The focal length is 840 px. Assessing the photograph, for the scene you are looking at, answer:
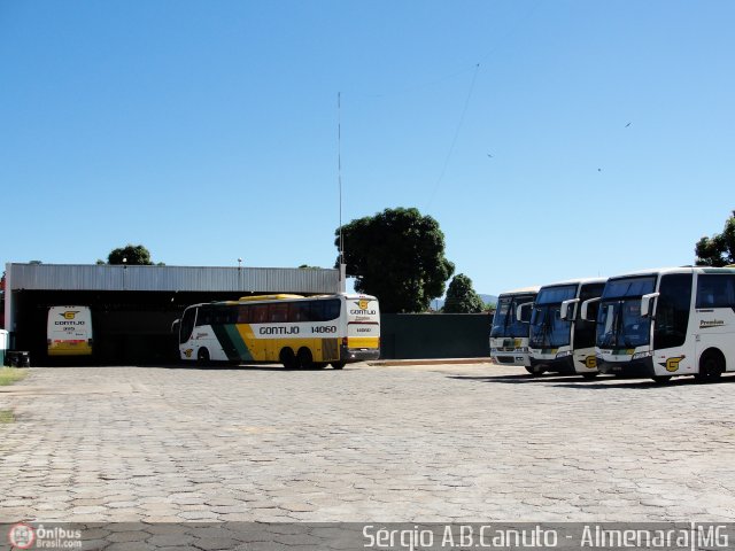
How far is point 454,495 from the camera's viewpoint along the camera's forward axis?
7.17m

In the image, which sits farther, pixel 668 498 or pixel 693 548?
pixel 668 498

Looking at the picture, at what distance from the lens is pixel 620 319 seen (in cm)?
2197

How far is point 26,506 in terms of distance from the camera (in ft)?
22.2

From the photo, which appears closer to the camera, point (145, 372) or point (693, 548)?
point (693, 548)

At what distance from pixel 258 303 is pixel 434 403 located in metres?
21.6

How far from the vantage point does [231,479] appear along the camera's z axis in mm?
8023

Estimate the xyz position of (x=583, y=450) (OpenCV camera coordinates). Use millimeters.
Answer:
(2522, 2040, 9773)

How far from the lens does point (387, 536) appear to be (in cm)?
570

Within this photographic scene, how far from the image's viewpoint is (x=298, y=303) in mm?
35500

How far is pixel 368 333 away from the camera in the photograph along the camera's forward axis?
3419cm

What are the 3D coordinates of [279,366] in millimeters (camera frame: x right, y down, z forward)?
(-4166, 4329, 39781)

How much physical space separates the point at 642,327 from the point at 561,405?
6573 millimetres

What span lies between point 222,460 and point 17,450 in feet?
9.14

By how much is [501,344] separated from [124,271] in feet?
76.0

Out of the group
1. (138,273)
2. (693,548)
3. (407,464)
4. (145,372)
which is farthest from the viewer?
(138,273)

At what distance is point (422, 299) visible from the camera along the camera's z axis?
6556 cm

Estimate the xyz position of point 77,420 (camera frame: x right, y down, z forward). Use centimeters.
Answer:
(-479, 240, 1387)

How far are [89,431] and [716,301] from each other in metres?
16.3

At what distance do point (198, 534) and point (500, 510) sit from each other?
91.9 inches

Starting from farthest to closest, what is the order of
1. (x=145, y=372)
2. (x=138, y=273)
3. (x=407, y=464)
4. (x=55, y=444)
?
(x=138, y=273), (x=145, y=372), (x=55, y=444), (x=407, y=464)

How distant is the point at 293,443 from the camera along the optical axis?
34.7ft

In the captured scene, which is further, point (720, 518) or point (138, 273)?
point (138, 273)
